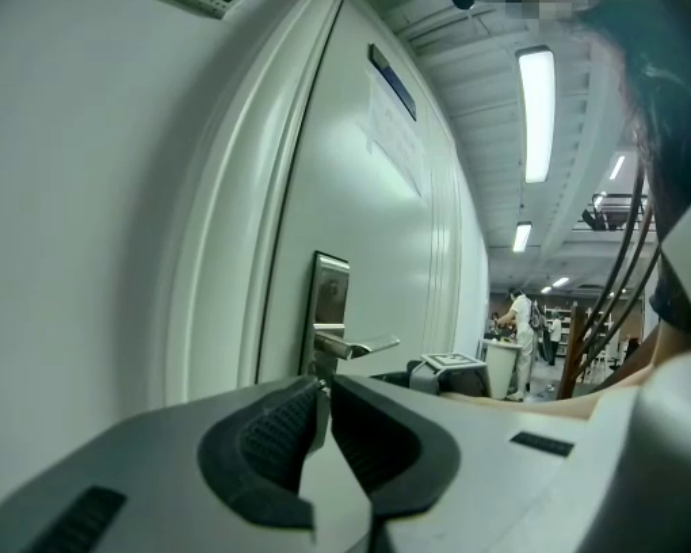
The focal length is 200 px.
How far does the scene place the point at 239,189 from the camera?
181 mm

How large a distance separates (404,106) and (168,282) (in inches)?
30.43

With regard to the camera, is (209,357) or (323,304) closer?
(209,357)

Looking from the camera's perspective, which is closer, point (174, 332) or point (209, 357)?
point (174, 332)

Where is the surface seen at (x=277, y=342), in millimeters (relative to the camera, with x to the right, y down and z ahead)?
(-84, 82, 237)

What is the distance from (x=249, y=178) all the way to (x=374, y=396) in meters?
0.223

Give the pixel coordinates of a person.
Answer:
(520, 317)

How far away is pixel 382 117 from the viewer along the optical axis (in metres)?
0.435

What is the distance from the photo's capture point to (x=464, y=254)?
128.2cm

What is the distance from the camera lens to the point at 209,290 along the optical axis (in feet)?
0.531

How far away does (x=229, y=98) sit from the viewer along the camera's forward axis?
0.161m

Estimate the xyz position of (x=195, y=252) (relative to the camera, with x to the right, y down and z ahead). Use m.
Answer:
(-0.128, -0.021, 0.148)

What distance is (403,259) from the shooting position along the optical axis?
499 mm

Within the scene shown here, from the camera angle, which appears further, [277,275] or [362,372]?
[362,372]

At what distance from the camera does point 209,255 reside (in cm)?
16.0

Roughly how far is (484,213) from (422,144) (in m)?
2.645

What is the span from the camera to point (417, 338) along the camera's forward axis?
60.4cm

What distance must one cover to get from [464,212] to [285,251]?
1462 millimetres
